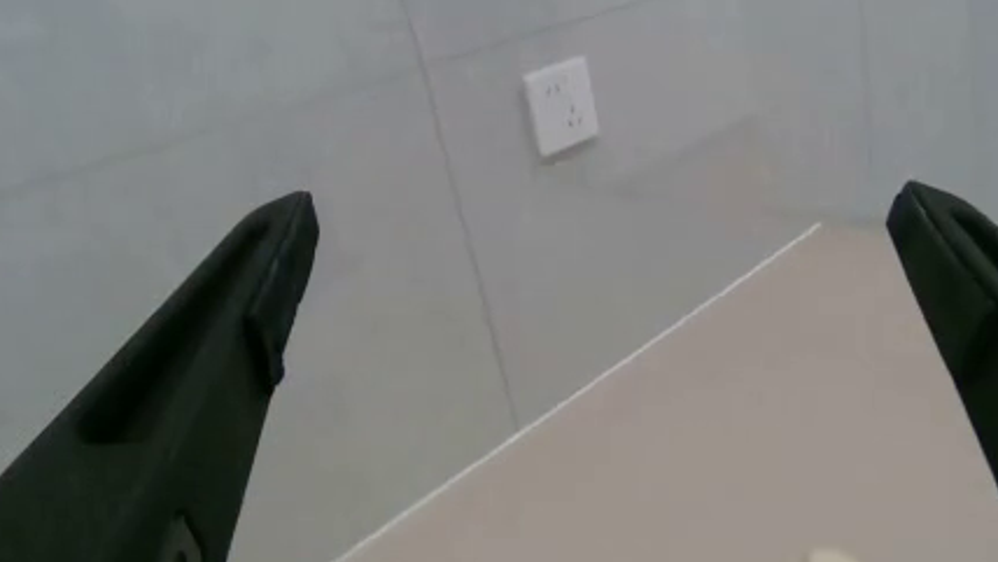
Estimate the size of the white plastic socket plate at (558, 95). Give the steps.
Physical size ≈ 8.3 cm
Edges: (553, 67), (569, 147)
Size in the image = √((569 − 553)² + (147 − 67)²) = 82 px
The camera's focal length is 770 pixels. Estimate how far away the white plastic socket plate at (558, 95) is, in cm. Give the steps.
Depth = focal length × physical size ÷ size in the image = 770 × 8.3 ÷ 82 = 77.9 cm
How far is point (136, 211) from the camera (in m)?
0.535
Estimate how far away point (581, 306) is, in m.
0.854
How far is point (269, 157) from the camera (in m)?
0.595
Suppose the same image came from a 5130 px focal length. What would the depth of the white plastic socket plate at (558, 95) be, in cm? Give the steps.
Depth = focal length × physical size ÷ size in the image = 5130 × 8.3 ÷ 82 = 519.3 cm
